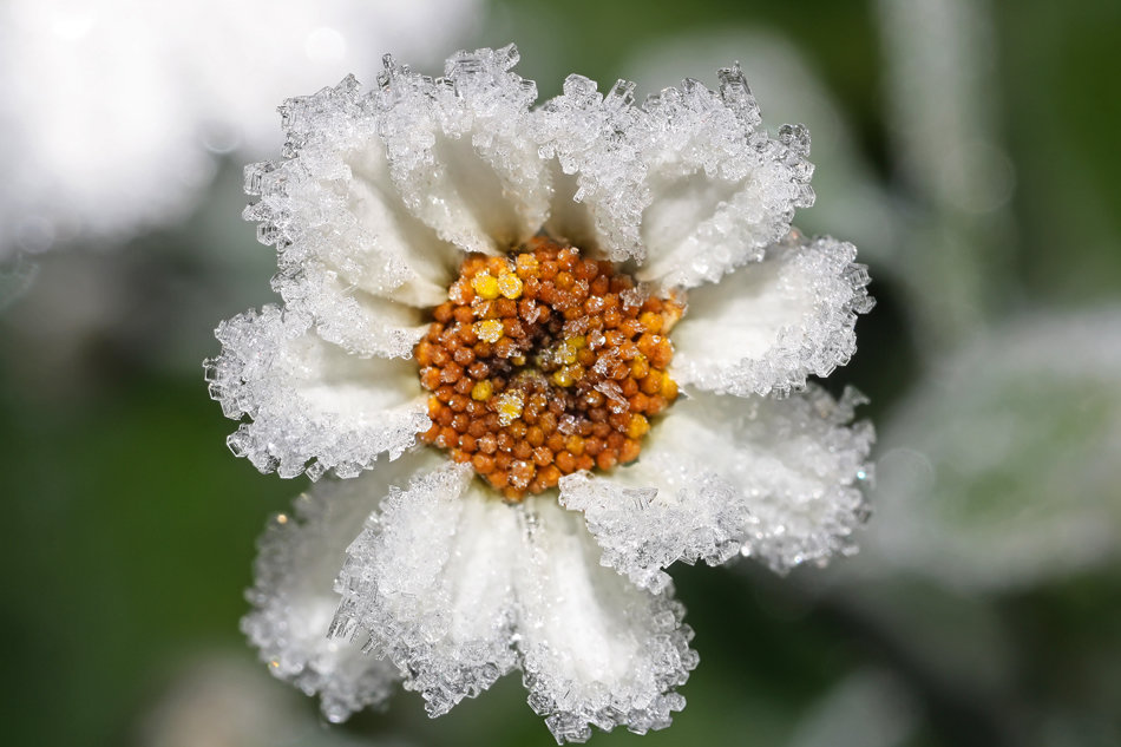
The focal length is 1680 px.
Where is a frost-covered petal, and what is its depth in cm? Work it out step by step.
Pixel: (733, 486)
Endpoints: (587, 519), (867, 453)
Span in the image = sqrt((867 - 587)^2 + (519 - 453)^2) = 288 px
Real span: about 1.3 cm
Distance = focal length * real span / span in the image = 1680 * 1.3 / 288 = 7.6 cm
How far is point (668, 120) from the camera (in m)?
0.067
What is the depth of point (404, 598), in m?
0.067
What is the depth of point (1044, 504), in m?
0.085
